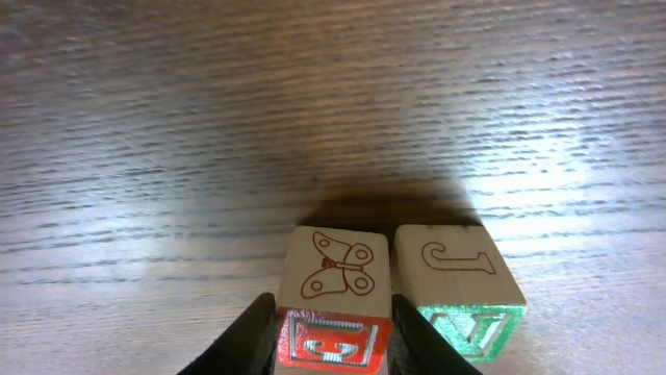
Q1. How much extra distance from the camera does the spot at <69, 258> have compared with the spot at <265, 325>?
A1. 4.0 cm

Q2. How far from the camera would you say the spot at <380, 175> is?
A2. 10.0 cm

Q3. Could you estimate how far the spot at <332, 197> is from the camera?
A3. 10.4 cm

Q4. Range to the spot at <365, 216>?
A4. 10.8 cm

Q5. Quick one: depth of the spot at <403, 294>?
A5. 9.4 cm

